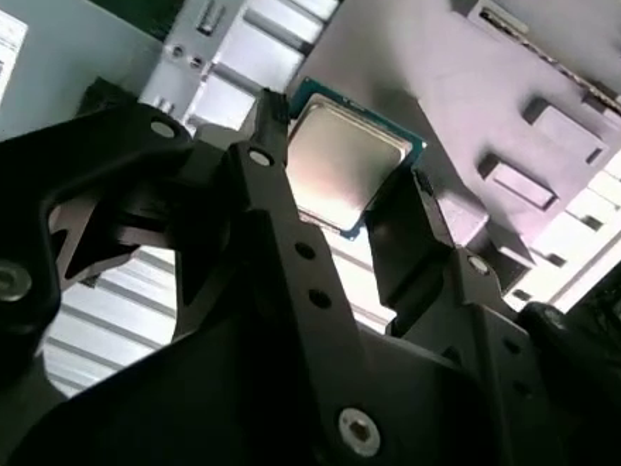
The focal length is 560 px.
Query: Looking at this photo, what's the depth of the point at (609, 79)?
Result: 0.359 meters
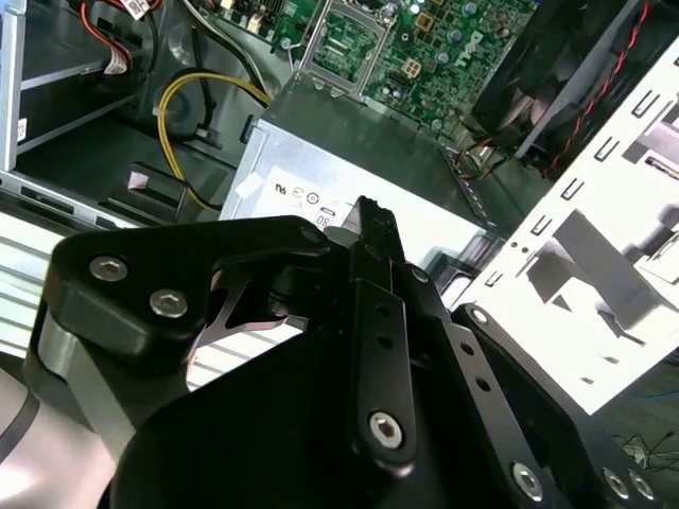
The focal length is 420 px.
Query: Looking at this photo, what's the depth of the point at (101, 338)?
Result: 0.072 meters
